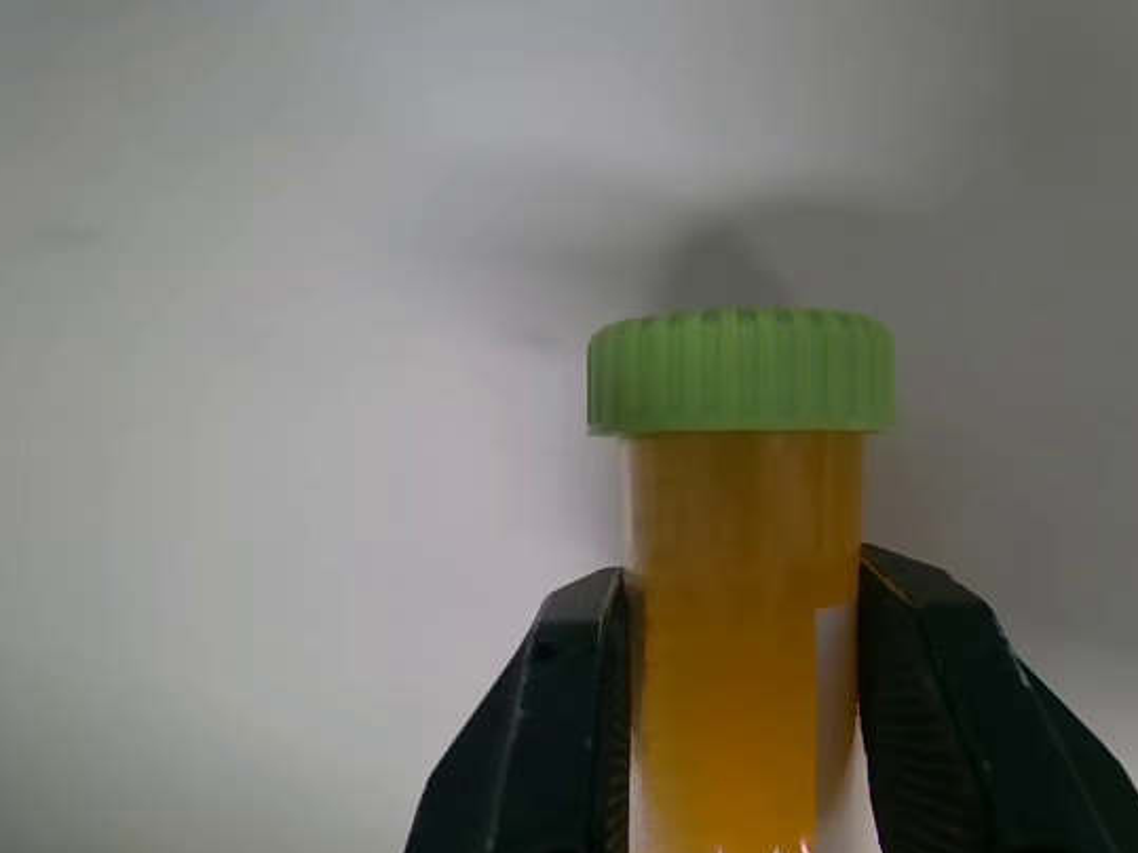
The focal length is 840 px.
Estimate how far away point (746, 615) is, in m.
0.083
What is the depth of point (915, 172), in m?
0.102
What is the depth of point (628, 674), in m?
0.088
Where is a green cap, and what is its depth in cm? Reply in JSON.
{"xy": [708, 370], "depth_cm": 7.8}
